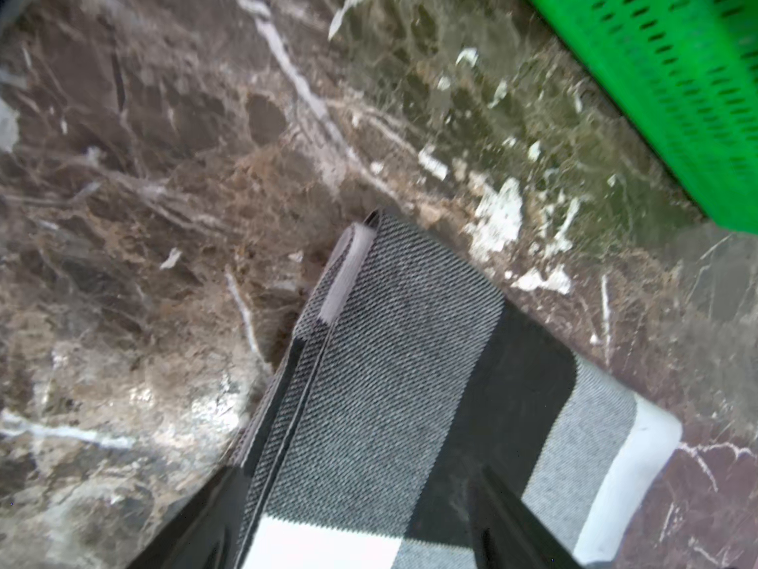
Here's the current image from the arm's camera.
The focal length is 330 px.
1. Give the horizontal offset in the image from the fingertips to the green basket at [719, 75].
Roughly 160 millimetres right for the green basket.
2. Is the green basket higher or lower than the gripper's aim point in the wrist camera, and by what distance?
103 millimetres up.
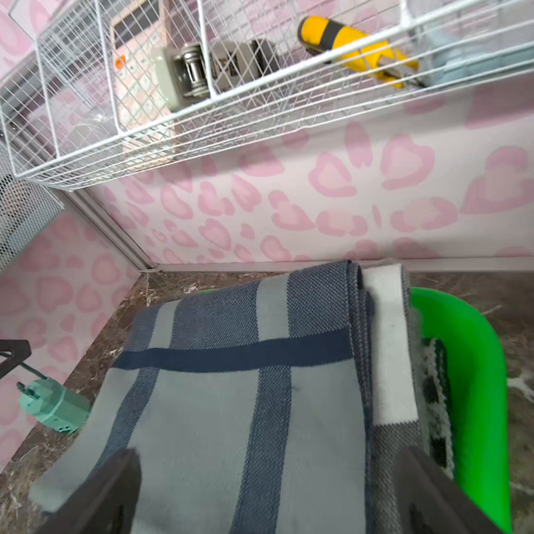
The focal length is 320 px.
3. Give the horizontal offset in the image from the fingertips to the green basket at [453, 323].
Roughly 152 millimetres right for the green basket at [453, 323].
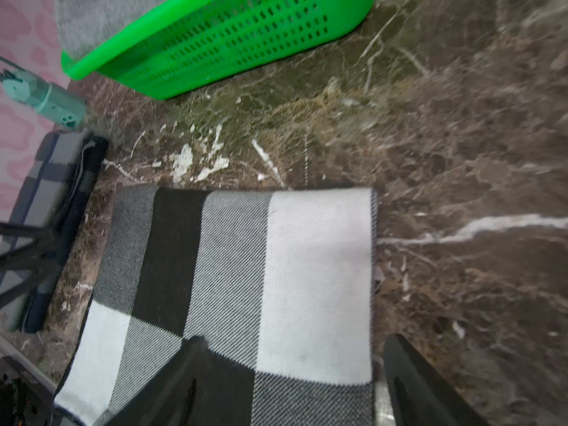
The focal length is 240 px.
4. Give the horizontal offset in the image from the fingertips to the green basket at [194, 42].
Roughly 93 millimetres left for the green basket.
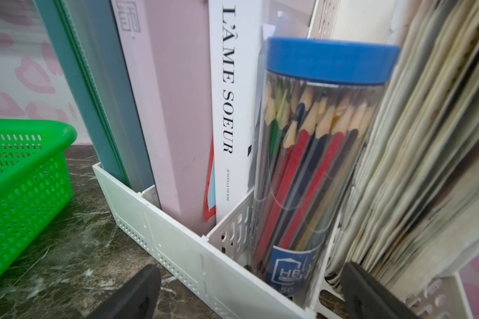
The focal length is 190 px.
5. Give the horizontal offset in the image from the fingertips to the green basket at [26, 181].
Roughly 232 millimetres left for the green basket.
